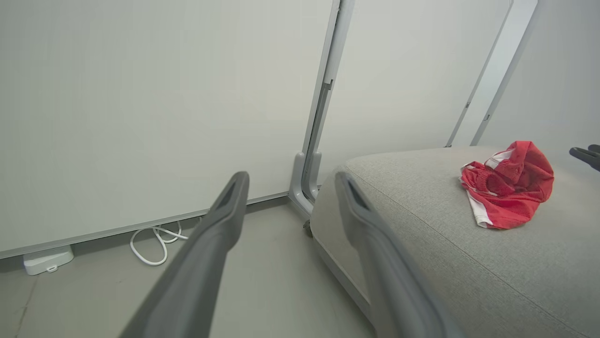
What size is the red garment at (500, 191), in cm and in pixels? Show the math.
Real span ≈ 15.9 cm
Edges: (471, 205), (551, 167)
Span in the image = sqrt((551 - 471)^2 + (205 - 167)^2) = 89 px
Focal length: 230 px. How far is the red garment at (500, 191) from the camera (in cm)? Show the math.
Distance = focal length * real span / span in the image = 230 * 15.9 / 89 = 41.1 cm
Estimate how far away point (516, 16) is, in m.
1.060
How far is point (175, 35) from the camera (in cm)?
47.4
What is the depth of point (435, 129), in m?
1.262
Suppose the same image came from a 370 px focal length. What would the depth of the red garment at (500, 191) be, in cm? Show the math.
Distance = focal length * real span / span in the image = 370 * 15.9 / 89 = 66.1 cm
